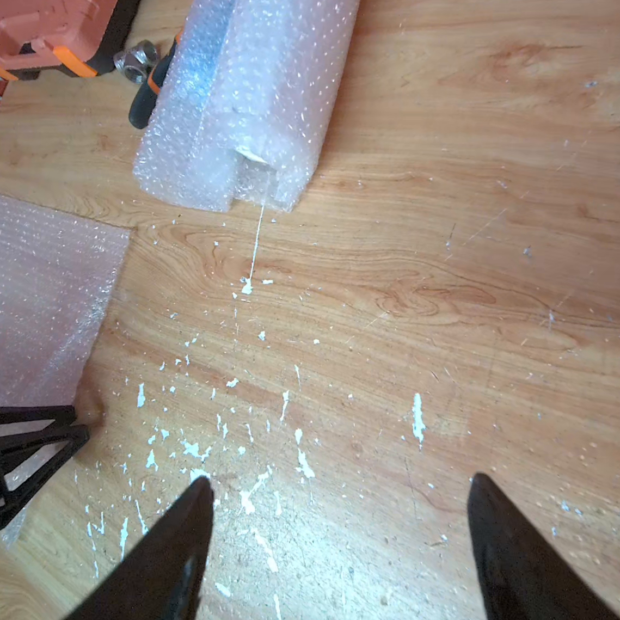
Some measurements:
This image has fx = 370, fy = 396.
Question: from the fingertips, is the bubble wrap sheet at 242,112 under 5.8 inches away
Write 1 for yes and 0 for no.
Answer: 0

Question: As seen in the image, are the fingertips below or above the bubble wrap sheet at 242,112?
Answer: below

